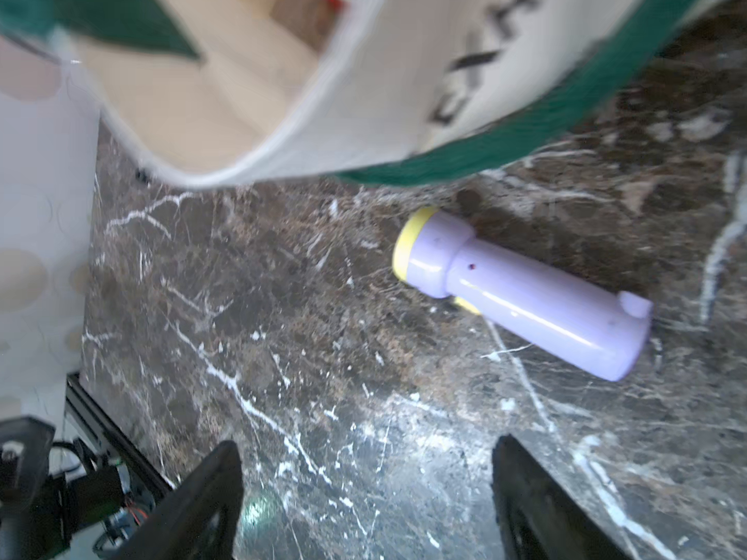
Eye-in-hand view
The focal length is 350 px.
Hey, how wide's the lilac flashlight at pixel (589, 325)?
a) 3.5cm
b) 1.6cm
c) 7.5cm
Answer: a)
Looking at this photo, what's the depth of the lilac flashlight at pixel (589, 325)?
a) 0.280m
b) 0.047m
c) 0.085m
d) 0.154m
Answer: d)
